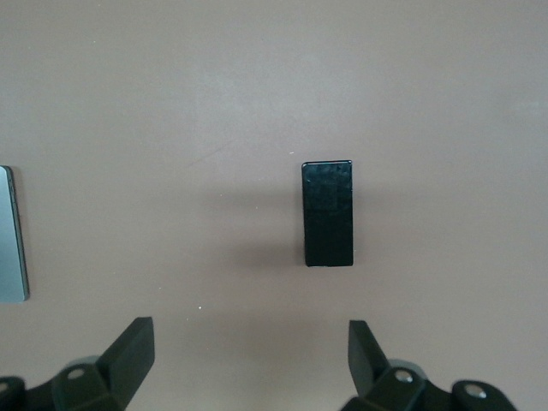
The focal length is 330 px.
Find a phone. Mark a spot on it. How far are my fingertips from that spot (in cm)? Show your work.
Where the fingertips would meet: pixel (254, 327), depth ~ 16.4 cm
Phone: pixel (14, 282), depth ~ 50.6 cm
Ahead = object depth - fingertip depth = 50.6 - 16.4 = 34.2 cm
Right of the fingertips ~ -39.3 cm
Down from the fingertips ~ 5.8 cm
Straight-line distance = sqrt(ahead**2 + right**2 + down**2) = sqrt(34.2**2 + (-39.3)**2 + 5.8**2) = 52.4 cm
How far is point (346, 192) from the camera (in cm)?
47.5
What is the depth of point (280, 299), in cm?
51.7
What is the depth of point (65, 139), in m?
0.473
